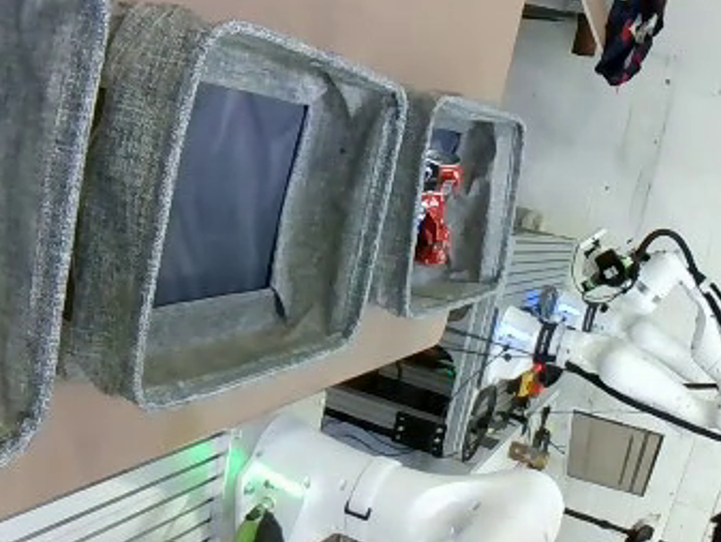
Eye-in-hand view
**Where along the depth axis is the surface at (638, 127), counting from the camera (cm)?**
I'd estimate 384.3 cm.

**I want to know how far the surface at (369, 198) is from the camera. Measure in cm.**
The surface at (369, 198) sits about 64.0 cm away.

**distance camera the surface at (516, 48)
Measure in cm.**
Around 409.5 cm.

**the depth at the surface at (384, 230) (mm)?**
About 731 mm.

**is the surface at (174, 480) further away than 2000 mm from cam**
no

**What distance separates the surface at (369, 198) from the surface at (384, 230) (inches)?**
It comes to 3.7 in.

